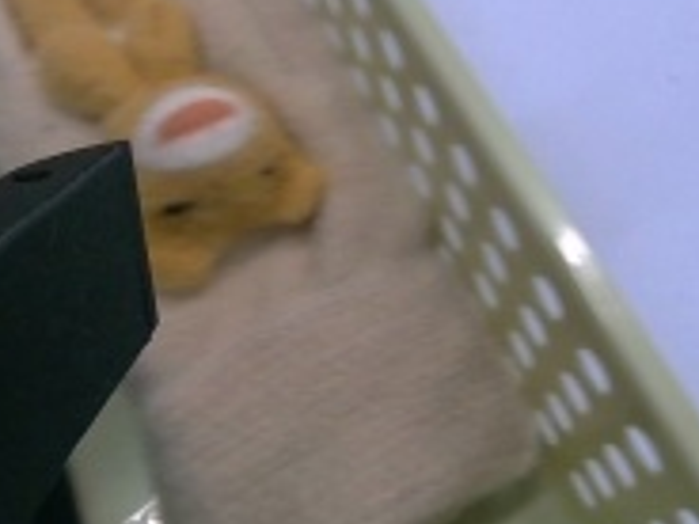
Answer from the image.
By my estimate, the glove @ x=309, y=370 is 16.8cm from the camera.
Of the two, the spot at pixel x=670, y=298 and the spot at pixel x=294, y=241, the one nearest the camera is the spot at pixel x=294, y=241.
Along the camera's viewing axis, the spot at pixel x=621, y=66 is 23.8cm out.
By my estimate, the spot at pixel x=541, y=131 is 23.3cm from the camera.
Relative to the camera, the spot at pixel x=495, y=93 sits at a depth of 23.8cm.
Given the spot at pixel x=666, y=487 and the spot at pixel x=199, y=13, the farther one from the lens is the spot at pixel x=199, y=13.
